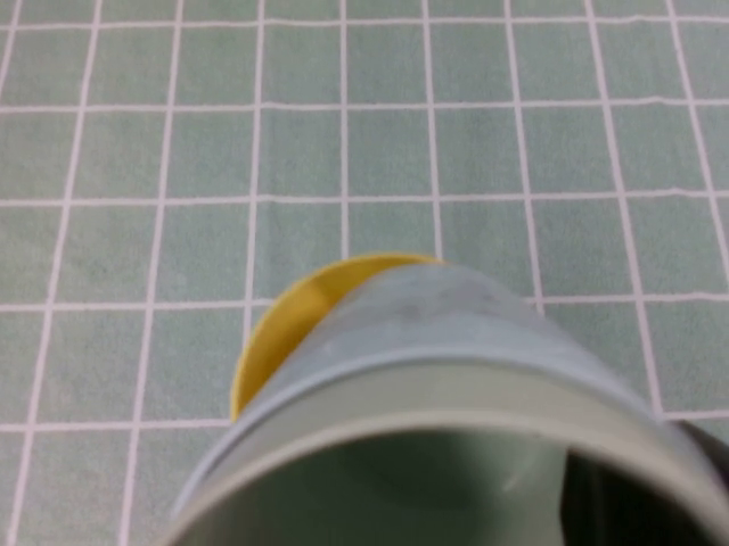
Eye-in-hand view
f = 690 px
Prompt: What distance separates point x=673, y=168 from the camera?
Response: ~32.0 centimeters

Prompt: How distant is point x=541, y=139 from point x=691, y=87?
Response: ~8.2 centimeters

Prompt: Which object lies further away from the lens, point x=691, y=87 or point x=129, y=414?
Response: point x=691, y=87

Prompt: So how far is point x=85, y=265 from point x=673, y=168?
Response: ~26.9 centimeters

